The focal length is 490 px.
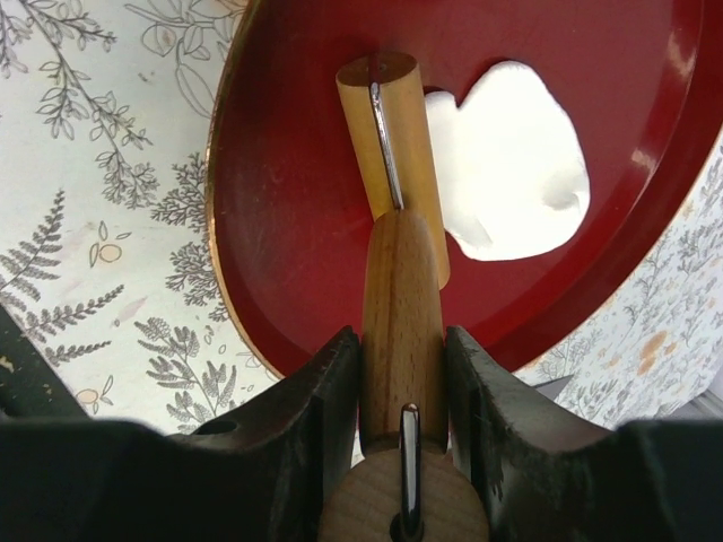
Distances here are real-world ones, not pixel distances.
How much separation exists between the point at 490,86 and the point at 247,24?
115 millimetres

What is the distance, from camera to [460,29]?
19.8 centimetres

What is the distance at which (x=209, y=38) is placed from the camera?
163mm

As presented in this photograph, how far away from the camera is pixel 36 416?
22.3cm

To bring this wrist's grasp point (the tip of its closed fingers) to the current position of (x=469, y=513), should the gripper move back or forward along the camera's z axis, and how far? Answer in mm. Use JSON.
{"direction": "back", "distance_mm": 70}

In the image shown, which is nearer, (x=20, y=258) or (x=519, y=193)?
(x=20, y=258)

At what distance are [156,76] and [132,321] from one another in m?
0.100

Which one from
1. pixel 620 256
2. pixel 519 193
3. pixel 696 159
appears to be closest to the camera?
pixel 519 193

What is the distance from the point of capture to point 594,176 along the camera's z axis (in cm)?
28.9

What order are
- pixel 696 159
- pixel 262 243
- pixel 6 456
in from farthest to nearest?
pixel 696 159 > pixel 262 243 > pixel 6 456

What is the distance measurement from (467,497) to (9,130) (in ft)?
0.538

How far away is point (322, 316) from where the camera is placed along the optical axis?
0.253 meters

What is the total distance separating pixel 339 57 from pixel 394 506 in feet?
0.511

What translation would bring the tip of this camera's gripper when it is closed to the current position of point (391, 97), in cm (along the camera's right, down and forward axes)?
(-0.2, -7.9, 1.9)

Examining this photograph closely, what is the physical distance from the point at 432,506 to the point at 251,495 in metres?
0.045

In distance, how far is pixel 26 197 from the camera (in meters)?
0.167

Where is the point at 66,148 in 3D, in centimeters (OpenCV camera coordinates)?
(-9.3, -3.9, 16.4)

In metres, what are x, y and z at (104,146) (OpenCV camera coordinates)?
(-0.084, -0.041, 0.168)

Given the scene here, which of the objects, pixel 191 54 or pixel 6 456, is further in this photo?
pixel 191 54

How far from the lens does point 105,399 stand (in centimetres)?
22.5

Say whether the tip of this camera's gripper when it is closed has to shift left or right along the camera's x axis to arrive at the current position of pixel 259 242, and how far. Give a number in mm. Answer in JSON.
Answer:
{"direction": "left", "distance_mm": 55}

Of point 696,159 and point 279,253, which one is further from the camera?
point 696,159

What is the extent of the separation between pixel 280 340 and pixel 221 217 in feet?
0.263

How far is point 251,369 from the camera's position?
255mm

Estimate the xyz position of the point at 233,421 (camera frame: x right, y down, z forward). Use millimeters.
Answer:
(-20, 24, 80)

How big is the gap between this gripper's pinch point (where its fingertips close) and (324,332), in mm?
116

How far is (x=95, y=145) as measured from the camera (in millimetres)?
166
